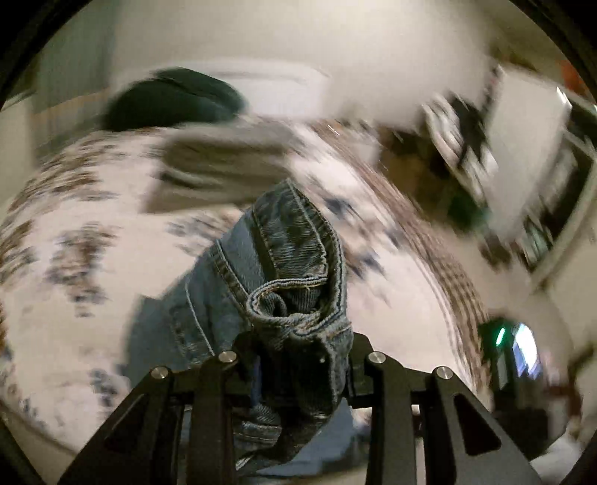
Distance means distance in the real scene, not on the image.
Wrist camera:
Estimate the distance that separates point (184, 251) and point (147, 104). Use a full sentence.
Between point (184, 251) and point (147, 104), the distance is 49.6 in.
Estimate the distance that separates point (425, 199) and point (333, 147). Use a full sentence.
Between point (425, 199) and point (333, 147), the distance is 62.4 in.
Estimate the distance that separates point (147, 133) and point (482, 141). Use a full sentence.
Between point (147, 133) and point (482, 141), the distance is 93.4 in.
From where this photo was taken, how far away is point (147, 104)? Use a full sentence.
Along the camera's viewing axis, point (147, 104) is 36.7 in out.
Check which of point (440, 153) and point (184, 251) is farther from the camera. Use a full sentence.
Of point (440, 153) and point (184, 251), the camera is farther from point (440, 153).
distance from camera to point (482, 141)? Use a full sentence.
From where the picture was taken, point (482, 141) is about 51.7 in away.
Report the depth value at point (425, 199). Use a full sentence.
From where the picture was taken, point (425, 199) is about 84.2 in away.
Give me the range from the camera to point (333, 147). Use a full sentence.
The distance between the camera and point (333, 147) comes out to 41.0 in.
